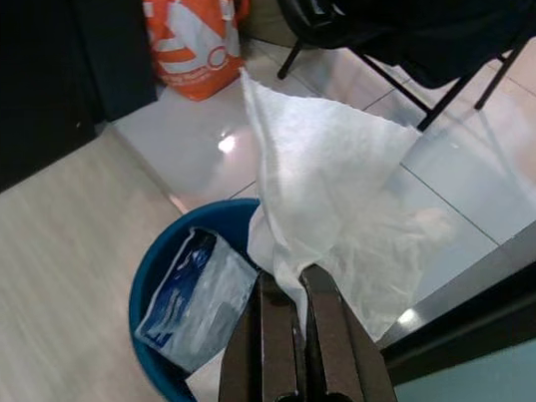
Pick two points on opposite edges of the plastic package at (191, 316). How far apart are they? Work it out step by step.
Physical span ≈ 17.7 cm
Edges: (166, 358), (231, 249)
Span in pixels = sqrt((231 - 166)^2 + (358 - 249)^2) = 127 px
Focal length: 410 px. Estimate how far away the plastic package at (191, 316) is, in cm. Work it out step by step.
Depth = focal length * physical span / span in pixels = 410 * 17.7 / 127 = 57.1 cm
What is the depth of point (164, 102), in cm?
106.2
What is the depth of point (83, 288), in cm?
80.3
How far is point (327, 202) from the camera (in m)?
0.099
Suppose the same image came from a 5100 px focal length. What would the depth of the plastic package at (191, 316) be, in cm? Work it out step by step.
Depth = focal length * physical span / span in pixels = 5100 * 17.7 / 127 = 710.8 cm
